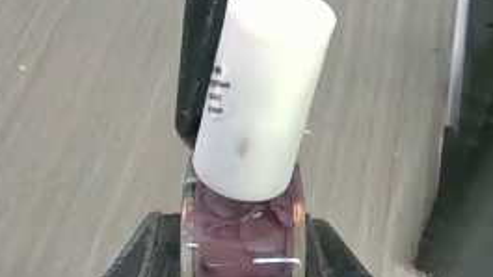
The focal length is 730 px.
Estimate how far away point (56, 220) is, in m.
0.43
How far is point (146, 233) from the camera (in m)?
0.13
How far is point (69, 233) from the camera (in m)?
0.42
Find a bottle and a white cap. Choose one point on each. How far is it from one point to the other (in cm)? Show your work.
Bottle: pixel (244, 194), depth ≈ 11.3 cm
White cap: pixel (278, 26), depth ≈ 9.8 cm
Offset across the image ≈ 2.4 cm
Depth offset = 11.3 - 9.8 = 1.5 cm
Straight-line distance = √(offset across the image² + depth offset²) = √(2.4² + 1.5²) = 2.8 cm
